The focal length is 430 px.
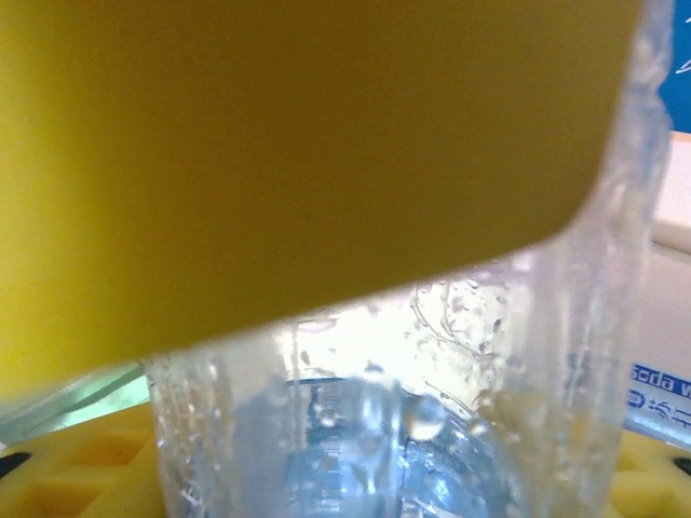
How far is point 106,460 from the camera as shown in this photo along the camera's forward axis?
0.07m

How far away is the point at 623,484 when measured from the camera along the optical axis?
0.190ft

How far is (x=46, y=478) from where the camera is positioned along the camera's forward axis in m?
0.06

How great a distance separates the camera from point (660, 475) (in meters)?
0.06

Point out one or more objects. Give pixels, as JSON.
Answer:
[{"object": "blue-labelled bottle", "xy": [431, 442]}]

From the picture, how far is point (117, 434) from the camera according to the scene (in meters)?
0.07

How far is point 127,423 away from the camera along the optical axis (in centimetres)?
7.6

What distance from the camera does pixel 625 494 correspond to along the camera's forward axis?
0.06 meters

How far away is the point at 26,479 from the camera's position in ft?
0.19
